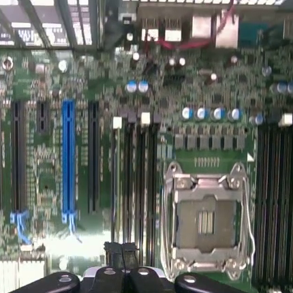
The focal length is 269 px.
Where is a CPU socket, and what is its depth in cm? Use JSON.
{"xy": [206, 221], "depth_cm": 23.1}
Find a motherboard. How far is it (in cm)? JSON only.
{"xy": [49, 176], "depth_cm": 22.6}
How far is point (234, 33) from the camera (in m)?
0.20
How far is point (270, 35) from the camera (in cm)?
21.8
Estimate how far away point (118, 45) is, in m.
0.22
